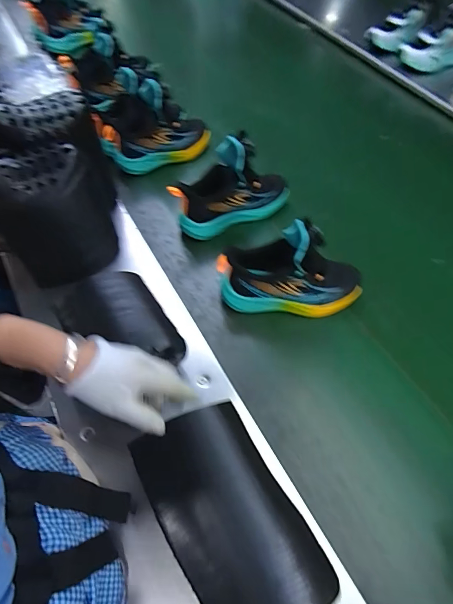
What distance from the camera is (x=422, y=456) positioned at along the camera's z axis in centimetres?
48.2

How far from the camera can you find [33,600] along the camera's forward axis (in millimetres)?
235

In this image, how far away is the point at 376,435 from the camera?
509mm

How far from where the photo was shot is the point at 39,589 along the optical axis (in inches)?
9.61

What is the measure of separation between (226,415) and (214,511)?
10.5 centimetres

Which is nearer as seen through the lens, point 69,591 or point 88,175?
point 69,591

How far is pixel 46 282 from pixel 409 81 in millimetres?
966

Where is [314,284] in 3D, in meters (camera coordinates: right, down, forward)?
(0.130, -0.019, 0.573)

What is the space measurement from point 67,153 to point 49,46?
81.1 centimetres

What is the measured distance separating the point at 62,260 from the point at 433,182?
2.440 ft

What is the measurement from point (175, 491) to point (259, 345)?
0.285 m

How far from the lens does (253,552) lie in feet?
1.027

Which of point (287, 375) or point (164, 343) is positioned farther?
point (287, 375)

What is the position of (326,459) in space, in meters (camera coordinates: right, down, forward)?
(0.131, 0.211, 0.460)

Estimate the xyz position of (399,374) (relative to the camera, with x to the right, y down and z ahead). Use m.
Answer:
(0.259, 0.117, 0.555)

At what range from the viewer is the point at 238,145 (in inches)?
24.78

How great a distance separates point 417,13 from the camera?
1.023 metres

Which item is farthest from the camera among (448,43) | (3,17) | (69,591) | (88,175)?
(3,17)

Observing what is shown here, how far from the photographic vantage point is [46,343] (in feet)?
1.049

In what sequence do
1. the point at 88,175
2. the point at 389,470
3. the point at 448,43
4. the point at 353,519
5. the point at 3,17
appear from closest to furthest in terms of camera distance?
the point at 353,519 < the point at 389,470 < the point at 88,175 < the point at 448,43 < the point at 3,17

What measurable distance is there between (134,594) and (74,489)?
15.7cm

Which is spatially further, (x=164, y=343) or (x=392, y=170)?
(x=392, y=170)

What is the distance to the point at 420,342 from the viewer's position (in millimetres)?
586
